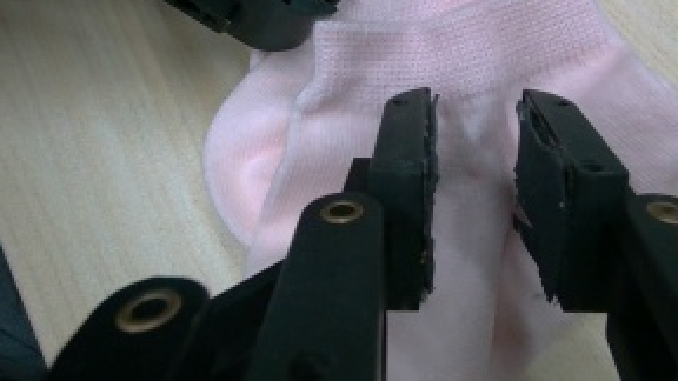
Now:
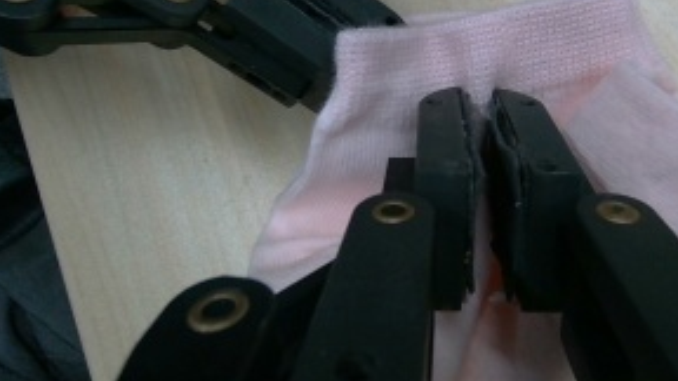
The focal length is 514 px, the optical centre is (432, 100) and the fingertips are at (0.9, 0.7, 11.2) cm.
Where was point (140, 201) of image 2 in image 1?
[77, 152]
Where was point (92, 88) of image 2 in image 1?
[20, 46]
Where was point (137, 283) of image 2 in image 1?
[86, 249]
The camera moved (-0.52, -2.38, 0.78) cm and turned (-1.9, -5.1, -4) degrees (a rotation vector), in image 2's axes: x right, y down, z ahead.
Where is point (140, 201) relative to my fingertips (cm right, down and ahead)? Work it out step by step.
Same point in image 1: (77, 152)
Lens distortion: small
Without the rotation = (77, 152) rotated by (1.9, 5.1, 4) degrees = (139, 111)
Disparity in y = 111 - 201 = -90 px
Pixels from centre = 111 - 100 = 11 px
Depth = (focal length * move down - pixels from centre * move ahead) / disparity = (514 * (-2.38) - 11 * 0.78) / (-90) = (-1223.32 - 8.58) / (-90) = -1231.9 / (-90) = 13.7 cm
Right of the camera = (x - centre x) * depth / focal length = (140 - 432) * 13.7 / 514 = -7.8 cm
Down from the camera = (y - centre y) * depth / focal length = (201 - 100) * 13.7 / 514 = 2.7 cm
Offset = (right, down, depth) - fingertips = (-7.8, 2.7, 13.7) - (0.9, 0.7, 11.2) = (-8.7, 2.0, 2.5) cm
If I closed now, would that point be between the fingertips? no
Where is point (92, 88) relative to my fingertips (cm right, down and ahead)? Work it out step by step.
Same point in image 1: (20, 46)
Lens distortion: small
Without the rotation = (20, 46) rotated by (1.9, 5.1, 4) degrees = (94, 7)
Disparity in y = 7 - 88 = -81 px
Pixels from centre = 7 - 100 = -93 px
Depth = (focal length * move down - pixels from centre * move ahead) / disparity = (514 * (-2.38) - (-93) * 0.78) / (-81) = (-1223.32 - (-72.54)) / (-81) = -1150.78 / (-81) = 14.2 cm
Right of the camera = (x - centre x) * depth / focal length = (92 - 432) * 14.2 / 514 = -9.4 cm
Down from the camera = (y - centre y) * depth / focal length = (88 - 100) * 14.2 / 514 = -0.3 cm
Offset = (right, down, depth) - fingertips = (-9.4, -0.3, 14.2) - (0.9, 0.7, 11.2) = (-10.3, -1.0, 3.0) cm
If I closed now, would that point be between the fingertips? no
